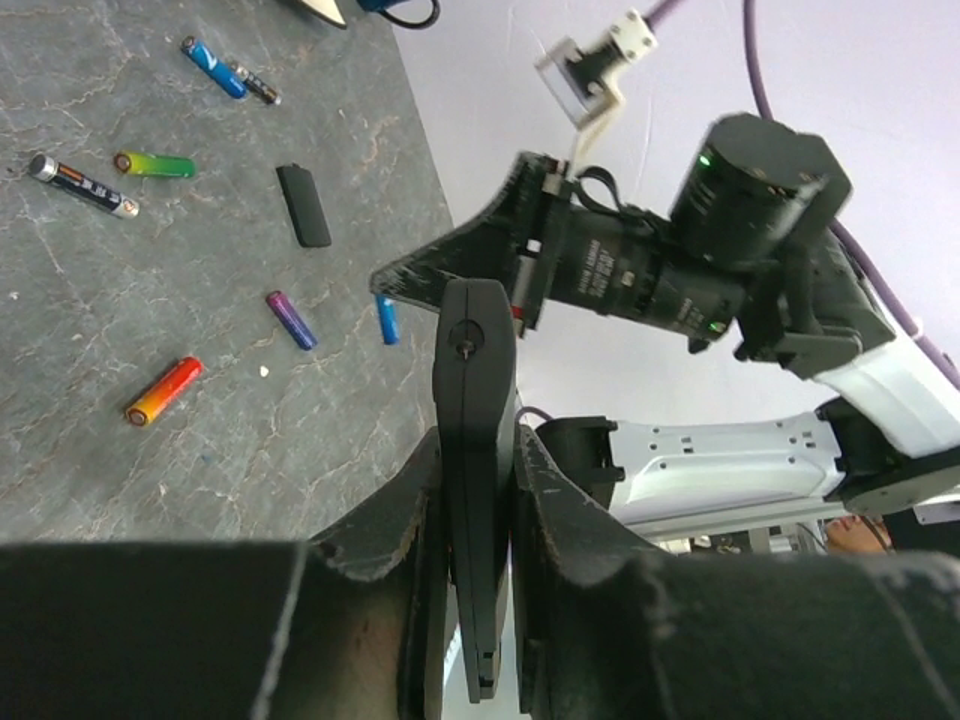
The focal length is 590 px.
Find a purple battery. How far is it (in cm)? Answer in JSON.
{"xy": [278, 300], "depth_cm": 35.8}
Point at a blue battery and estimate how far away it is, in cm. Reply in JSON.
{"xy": [191, 45], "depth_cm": 33.4}
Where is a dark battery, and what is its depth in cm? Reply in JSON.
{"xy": [45, 168], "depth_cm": 23.1}
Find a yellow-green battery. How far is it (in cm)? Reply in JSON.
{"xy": [135, 164], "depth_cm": 27.4}
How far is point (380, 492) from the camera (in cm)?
9.9
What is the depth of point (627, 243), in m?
0.318
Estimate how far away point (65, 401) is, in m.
0.225
